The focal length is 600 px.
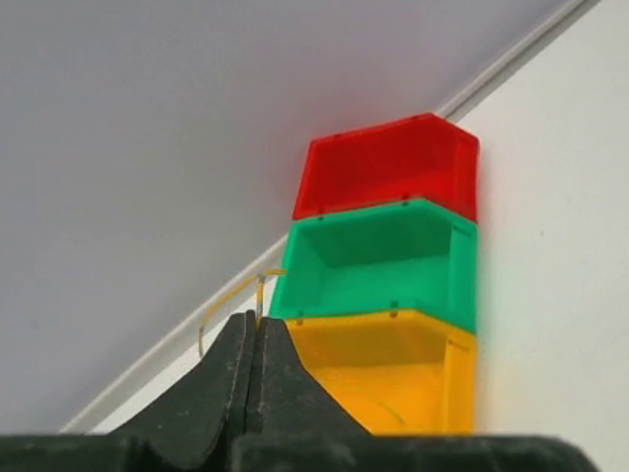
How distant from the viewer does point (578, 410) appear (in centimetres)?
46.4

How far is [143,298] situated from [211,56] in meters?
0.279

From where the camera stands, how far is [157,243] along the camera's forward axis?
64.5cm

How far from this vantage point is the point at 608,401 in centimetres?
45.9

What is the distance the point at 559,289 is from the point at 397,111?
0.301 meters

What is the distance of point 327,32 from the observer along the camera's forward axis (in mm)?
629

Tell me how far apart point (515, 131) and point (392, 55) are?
0.530 ft

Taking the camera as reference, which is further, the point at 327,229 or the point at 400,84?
the point at 400,84

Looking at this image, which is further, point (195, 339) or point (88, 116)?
point (195, 339)

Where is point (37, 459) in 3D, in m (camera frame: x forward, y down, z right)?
(0.032, 0.012, -0.015)

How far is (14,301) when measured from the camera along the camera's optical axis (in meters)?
0.587

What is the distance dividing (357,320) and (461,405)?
0.351 feet

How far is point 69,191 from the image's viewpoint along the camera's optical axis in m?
0.565

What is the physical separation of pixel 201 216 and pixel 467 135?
0.300 metres

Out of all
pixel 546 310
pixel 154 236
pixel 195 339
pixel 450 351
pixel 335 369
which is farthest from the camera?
pixel 195 339

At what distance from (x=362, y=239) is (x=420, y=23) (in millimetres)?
264

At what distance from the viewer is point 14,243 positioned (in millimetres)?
559

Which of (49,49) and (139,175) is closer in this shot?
(49,49)

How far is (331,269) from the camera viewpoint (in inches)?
25.65

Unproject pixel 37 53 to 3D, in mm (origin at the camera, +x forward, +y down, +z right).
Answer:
(492, -153, -233)

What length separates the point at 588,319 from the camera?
0.506 metres

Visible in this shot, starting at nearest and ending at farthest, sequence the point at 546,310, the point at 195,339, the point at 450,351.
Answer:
1. the point at 450,351
2. the point at 546,310
3. the point at 195,339

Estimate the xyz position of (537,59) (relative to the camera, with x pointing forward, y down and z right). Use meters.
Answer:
(0.734, -0.211, 0.266)
